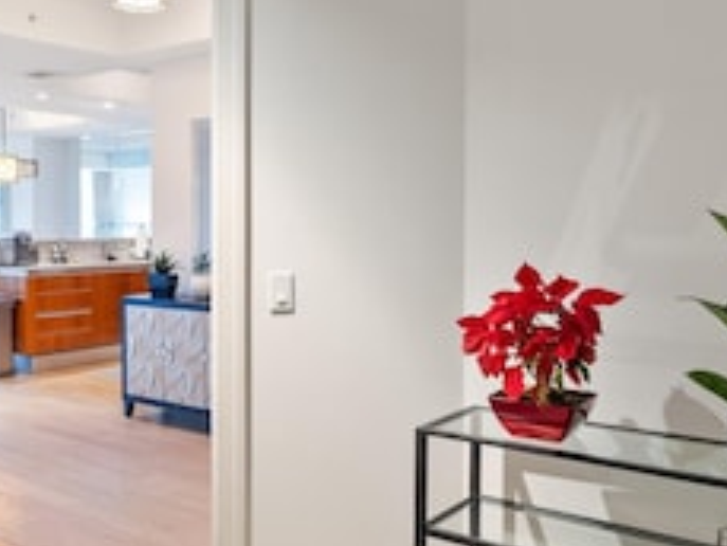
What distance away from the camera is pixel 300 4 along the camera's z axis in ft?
7.56

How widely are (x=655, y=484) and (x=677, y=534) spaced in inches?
5.1

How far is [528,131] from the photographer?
2.35 metres

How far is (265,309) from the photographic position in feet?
7.74

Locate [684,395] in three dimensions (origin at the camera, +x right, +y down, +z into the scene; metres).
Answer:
(0.78, 0.30, 2.20)

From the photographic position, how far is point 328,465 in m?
2.43

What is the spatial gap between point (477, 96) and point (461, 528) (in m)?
1.23

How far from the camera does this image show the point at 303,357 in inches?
94.1

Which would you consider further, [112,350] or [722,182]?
[112,350]

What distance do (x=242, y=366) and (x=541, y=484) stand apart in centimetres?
89

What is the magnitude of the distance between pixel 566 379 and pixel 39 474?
2806mm

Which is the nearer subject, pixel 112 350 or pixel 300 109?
pixel 300 109

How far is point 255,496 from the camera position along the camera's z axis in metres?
2.38

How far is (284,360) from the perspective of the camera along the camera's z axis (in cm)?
238

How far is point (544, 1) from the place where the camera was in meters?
2.31

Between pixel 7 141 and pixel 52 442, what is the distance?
528cm

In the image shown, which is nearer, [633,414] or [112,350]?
[633,414]

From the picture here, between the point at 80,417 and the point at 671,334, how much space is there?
12.9ft

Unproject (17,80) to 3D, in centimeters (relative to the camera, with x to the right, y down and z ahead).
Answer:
(-284, -157, 624)

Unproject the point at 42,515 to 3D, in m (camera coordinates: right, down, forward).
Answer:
(-1.39, 1.03, 3.39)

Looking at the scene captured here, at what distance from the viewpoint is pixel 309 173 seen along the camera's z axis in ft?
7.70
